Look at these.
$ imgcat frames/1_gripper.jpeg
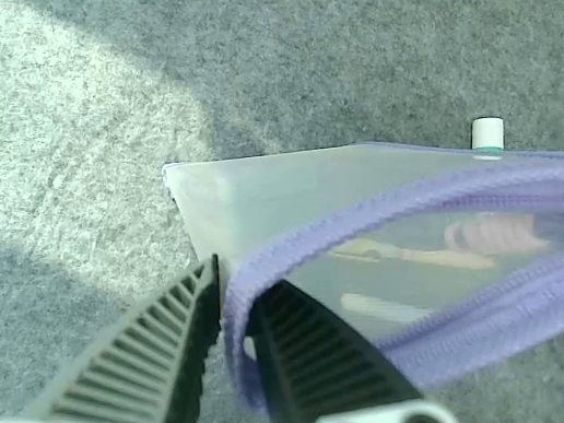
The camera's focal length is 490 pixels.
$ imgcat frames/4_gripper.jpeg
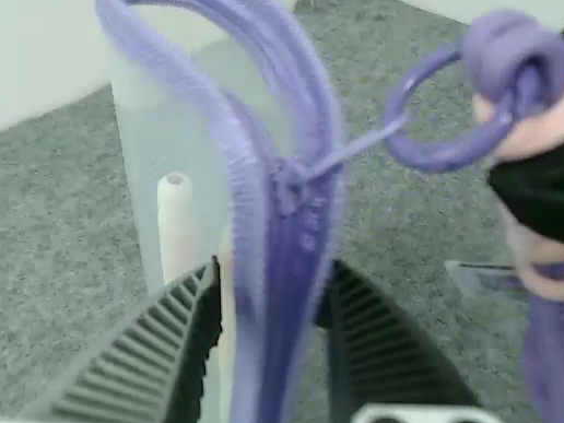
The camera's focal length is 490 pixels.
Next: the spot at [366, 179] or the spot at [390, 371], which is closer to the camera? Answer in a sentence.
Checking the spot at [366, 179] against the spot at [390, 371], the one with less depth is the spot at [390, 371].
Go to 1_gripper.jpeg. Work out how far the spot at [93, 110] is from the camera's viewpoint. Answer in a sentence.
The scene depth at the spot at [93, 110] is 282 mm.
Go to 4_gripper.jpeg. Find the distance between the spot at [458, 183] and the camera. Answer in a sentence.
Seen from the camera, the spot at [458, 183] lies at a depth of 402 mm.
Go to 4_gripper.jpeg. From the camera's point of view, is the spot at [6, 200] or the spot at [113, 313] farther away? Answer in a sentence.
Comparing the spot at [113, 313] with the spot at [6, 200], the object at greater depth is the spot at [6, 200].
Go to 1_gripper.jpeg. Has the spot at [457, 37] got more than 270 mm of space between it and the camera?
Yes
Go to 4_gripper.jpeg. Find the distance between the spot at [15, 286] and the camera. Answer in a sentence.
The distance from the camera to the spot at [15, 286] is 312 mm.
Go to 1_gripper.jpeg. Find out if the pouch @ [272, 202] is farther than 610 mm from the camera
No
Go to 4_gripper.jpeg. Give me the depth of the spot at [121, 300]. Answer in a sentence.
The spot at [121, 300] is at a depth of 308 mm.
